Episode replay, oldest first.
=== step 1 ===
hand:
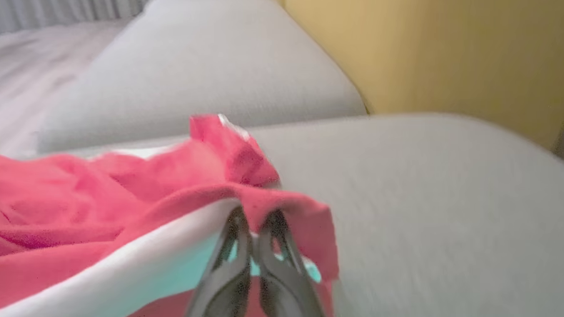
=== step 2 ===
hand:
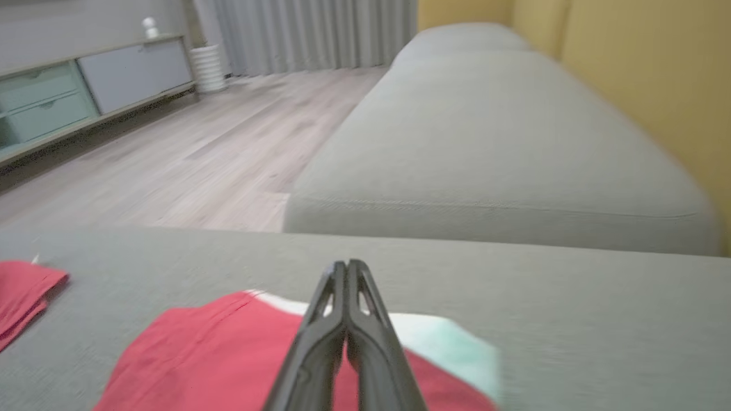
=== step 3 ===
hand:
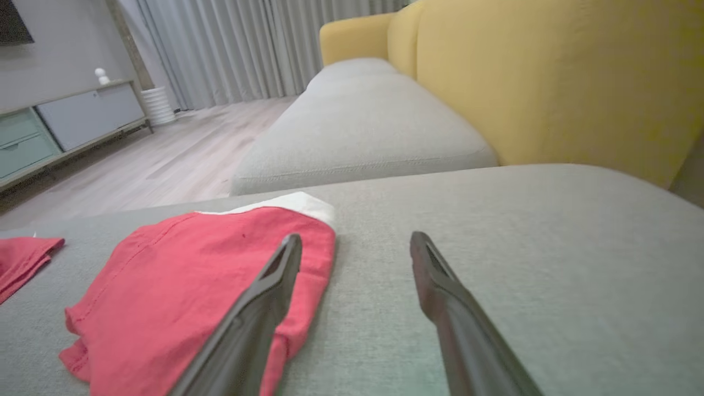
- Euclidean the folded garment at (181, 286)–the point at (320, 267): 4 inches
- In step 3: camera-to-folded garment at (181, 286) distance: 7 inches
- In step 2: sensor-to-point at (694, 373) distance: 7 inches
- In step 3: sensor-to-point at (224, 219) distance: 9 inches
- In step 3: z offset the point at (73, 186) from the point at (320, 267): 56 inches
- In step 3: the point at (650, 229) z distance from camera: 9 inches
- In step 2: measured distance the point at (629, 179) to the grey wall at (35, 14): 113 inches
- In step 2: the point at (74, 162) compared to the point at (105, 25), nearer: the point at (74, 162)
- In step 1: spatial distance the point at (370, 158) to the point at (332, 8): 23 inches
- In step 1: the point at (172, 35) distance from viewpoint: 33 inches
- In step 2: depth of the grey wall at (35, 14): 75 inches
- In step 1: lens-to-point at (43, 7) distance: 123 inches
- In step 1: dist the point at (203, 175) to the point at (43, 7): 150 inches
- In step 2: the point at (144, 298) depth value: 10 inches
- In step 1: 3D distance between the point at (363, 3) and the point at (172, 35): 18 inches
